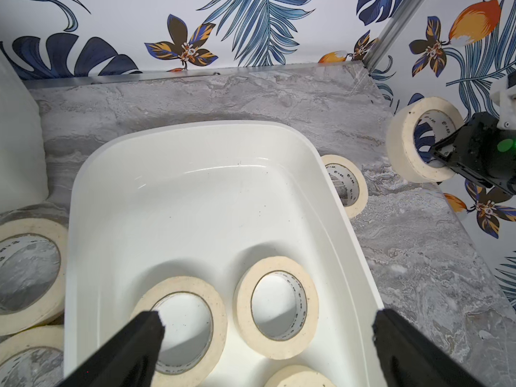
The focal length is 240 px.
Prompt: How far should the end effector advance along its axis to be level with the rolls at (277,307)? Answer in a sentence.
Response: The forward offset of the rolls at (277,307) from the gripper's fingertips along the gripper's pointing direction is 18.0 centimetres.

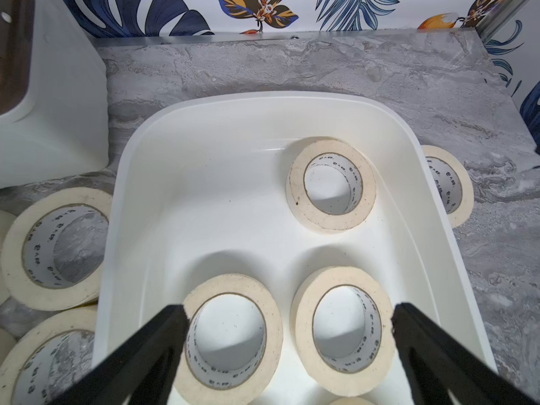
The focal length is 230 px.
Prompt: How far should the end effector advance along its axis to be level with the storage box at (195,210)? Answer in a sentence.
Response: The forward offset of the storage box at (195,210) from the gripper's fingertips along the gripper's pointing direction is 19.0 centimetres.

